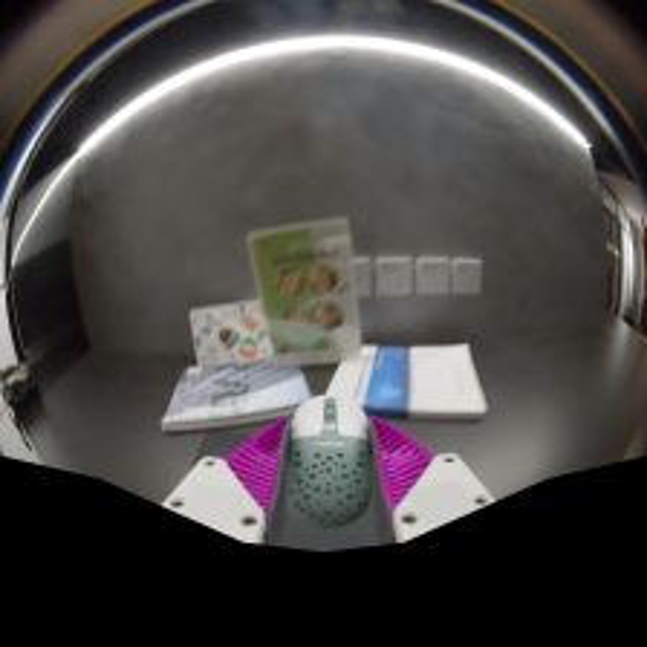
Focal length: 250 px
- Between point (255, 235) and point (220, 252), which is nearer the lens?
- point (255, 235)
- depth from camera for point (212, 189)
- ~527 millimetres
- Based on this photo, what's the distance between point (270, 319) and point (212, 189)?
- ~367 millimetres
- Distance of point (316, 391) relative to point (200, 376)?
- ~284 millimetres
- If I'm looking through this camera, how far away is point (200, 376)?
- ~548 millimetres
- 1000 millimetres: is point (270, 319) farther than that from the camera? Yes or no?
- no
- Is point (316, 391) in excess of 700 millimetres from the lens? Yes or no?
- no
